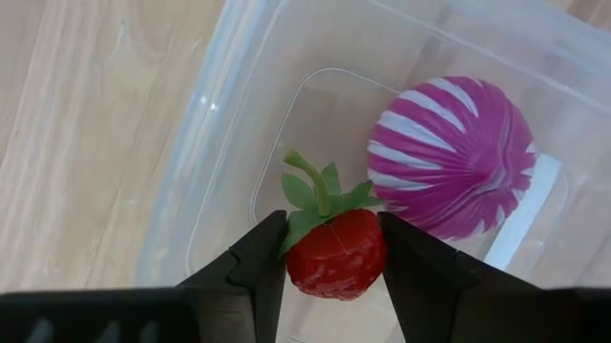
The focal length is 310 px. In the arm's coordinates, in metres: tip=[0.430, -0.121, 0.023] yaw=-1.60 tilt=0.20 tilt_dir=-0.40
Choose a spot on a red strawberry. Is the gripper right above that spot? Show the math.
Red strawberry: pixel (336, 254)
Spot straight below the gripper: (336, 228)
Gap right in the image ~ -0.004 m
Gap up in the image ~ 0.001 m
Image right, in the arm's axes = (cos(yaw), sin(yaw)) = (cos(-1.60), sin(-1.60)) = (-0.029, -1.000)
Image up, in the arm's axes = (-sin(yaw), cos(yaw)) = (1.000, -0.029)
Move = gap right * image right + gap up * image up = -0.004 * (-0.029, -1.000) + 0.001 * (1.000, -0.029) = (0.001, 0.004) m
Goal = tip + move = (0.430, -0.121) + (0.001, 0.004) = (0.431, -0.117) m
Distance to move = sqrt(0.001**2 + 0.004**2) = 0.004 m
Lined up (within 0.02 m)? 0.004 < 0.02, so yes
